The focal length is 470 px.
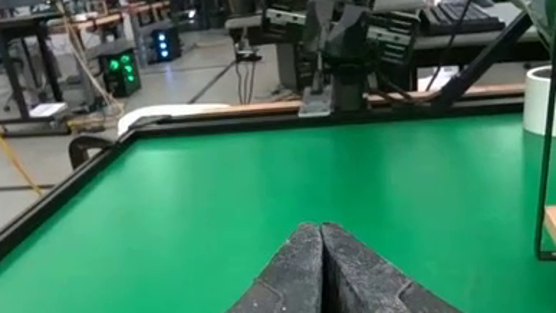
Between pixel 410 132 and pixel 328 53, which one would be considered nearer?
pixel 328 53

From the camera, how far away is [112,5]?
16.266 ft

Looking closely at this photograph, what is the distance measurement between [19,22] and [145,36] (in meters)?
1.732

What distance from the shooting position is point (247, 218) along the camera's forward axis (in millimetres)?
492

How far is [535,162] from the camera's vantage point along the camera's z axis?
0.533 metres

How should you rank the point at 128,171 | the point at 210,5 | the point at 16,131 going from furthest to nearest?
1. the point at 210,5
2. the point at 16,131
3. the point at 128,171

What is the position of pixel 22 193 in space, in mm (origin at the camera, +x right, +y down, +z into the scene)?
(-1585, 228, 2863)

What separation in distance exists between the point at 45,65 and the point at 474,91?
4.110 meters

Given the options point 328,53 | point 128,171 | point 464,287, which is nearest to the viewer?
point 464,287

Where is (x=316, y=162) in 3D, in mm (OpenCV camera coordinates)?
(51, 9, 614)

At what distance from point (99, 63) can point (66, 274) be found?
4.580 m

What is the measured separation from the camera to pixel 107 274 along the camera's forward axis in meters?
0.423

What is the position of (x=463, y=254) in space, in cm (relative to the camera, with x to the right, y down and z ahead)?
(15.4, 8.2, 38.4)

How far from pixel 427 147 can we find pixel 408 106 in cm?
14.1

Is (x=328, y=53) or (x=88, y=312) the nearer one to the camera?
(x=88, y=312)

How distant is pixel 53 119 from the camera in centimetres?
399.9

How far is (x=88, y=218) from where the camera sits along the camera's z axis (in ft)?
1.770

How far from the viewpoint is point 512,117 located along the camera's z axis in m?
0.680

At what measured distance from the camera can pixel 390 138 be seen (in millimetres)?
660

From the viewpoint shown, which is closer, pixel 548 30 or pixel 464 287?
pixel 464 287

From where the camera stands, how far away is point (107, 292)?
1.309 feet

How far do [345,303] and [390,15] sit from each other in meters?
0.514

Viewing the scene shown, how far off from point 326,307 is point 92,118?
4.272m
